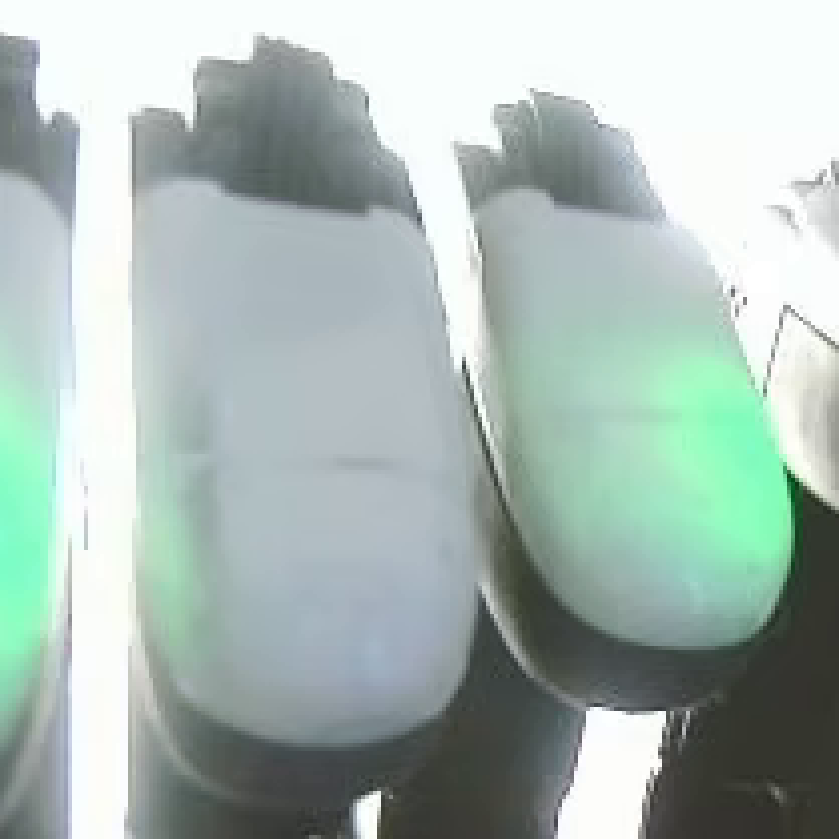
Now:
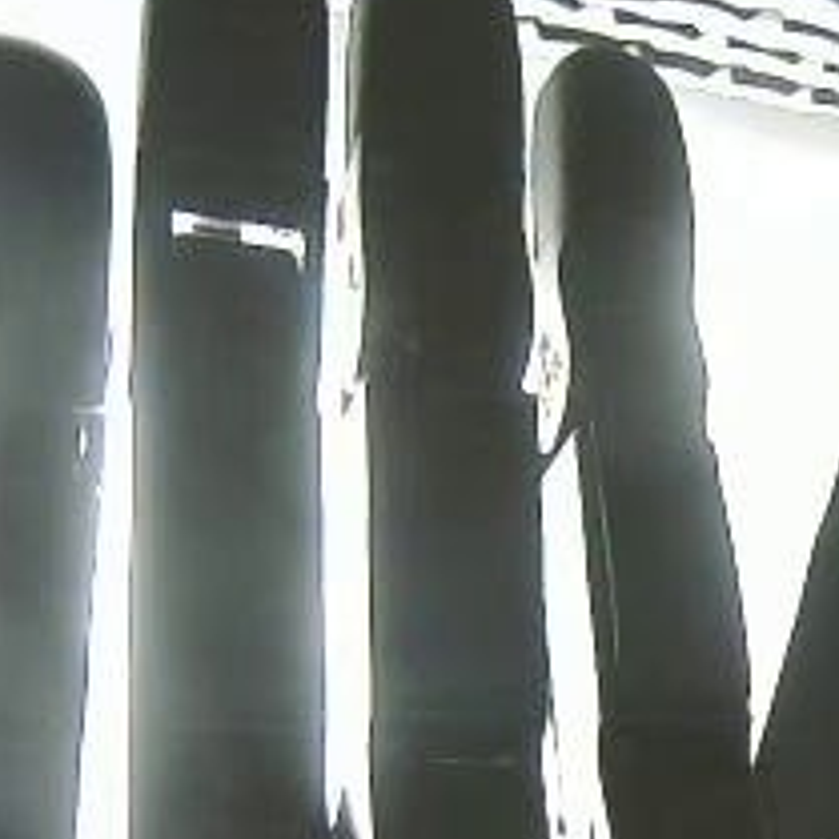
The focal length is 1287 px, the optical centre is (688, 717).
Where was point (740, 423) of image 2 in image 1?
[755, 188]
